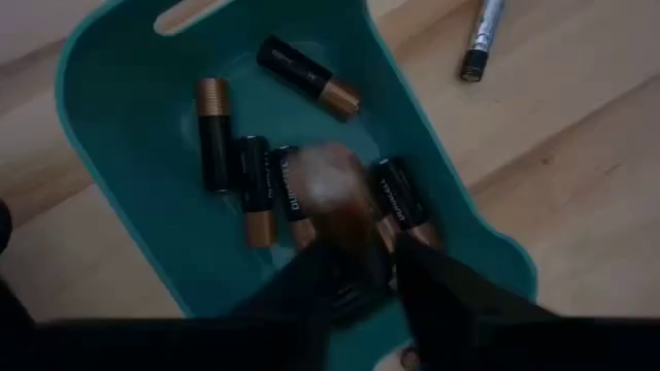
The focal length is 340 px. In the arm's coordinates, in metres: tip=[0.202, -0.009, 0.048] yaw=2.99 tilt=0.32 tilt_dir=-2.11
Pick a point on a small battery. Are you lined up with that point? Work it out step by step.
Small battery: pixel (253, 154)
Going straight down, the gripper lands at: (339, 221)
Gap right in the picture ≈ -0.040 m
Gap up in the picture ≈ 0.032 m
Picture right, in the arm's axes = (cos(yaw), sin(yaw)) = (cos(2.99), sin(2.99)) = (-0.989, 0.151)
Picture up, in the arm's axes = (-sin(yaw), cos(yaw)) = (-0.151, -0.989)
Move = gap right · picture right + gap up · picture up = -0.040 · (-0.989, 0.151) + 0.032 · (-0.151, -0.989) = (0.035, -0.038) m
New position = tip + move = (0.202, -0.009) + (0.035, -0.038) = (0.237, -0.047) m
Distance to move = √(0.035² + (-0.038)²) = 0.052 m
Lined up (within 0.02 m)? 0.052 ≥ 0.02, so no
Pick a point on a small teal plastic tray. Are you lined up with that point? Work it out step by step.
Small teal plastic tray: pixel (131, 70)
Going straight down, the gripper lands at: (339, 221)
Gap right in the picture ≈ -0.079 m
Gap up in the picture ≈ 0.060 m
Picture right, in the arm's axes = (cos(yaw), sin(yaw)) = (cos(2.99), sin(2.99)) = (-0.989, 0.151)
Picture up, in the arm's axes = (-sin(yaw), cos(yaw)) = (-0.151, -0.989)
Move = gap right · picture right + gap up · picture up = -0.079 · (-0.989, 0.151) + 0.060 · (-0.151, -0.989) = (0.069, -0.071) m
New position = tip + move = (0.202, -0.009) + (0.069, -0.071) = (0.271, -0.080) m
Distance to move = √(0.069² + (-0.071)²) = 0.099 m
Lined up (within 0.02 m)? 0.099 ≥ 0.02, so no
